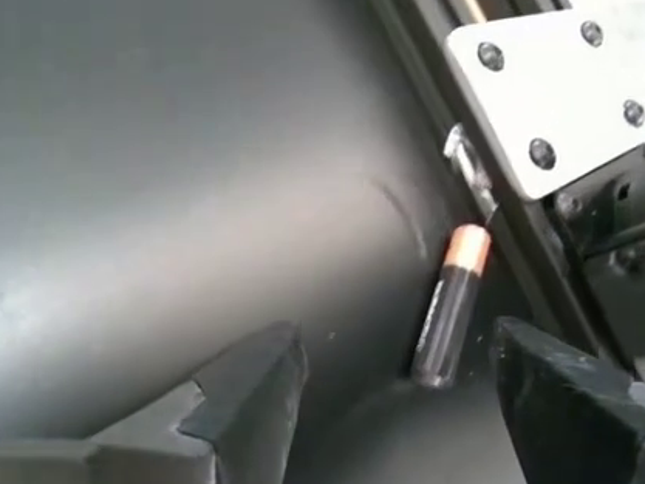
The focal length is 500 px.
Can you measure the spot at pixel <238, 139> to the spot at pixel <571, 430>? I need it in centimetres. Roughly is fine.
Approximately 9 centimeters.
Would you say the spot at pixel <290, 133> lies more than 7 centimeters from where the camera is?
Yep.
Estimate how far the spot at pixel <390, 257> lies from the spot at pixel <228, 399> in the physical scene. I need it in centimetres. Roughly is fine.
Approximately 7 centimeters.
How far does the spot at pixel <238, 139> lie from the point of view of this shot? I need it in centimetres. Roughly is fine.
Approximately 12 centimeters.
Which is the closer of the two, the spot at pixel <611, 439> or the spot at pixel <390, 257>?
The spot at pixel <611, 439>.
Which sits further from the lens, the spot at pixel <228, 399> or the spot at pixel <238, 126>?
The spot at pixel <238, 126>.
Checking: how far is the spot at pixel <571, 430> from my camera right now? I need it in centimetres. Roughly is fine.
Approximately 7 centimeters.
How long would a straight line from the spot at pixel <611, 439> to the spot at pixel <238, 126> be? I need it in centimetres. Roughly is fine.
Approximately 10 centimeters.
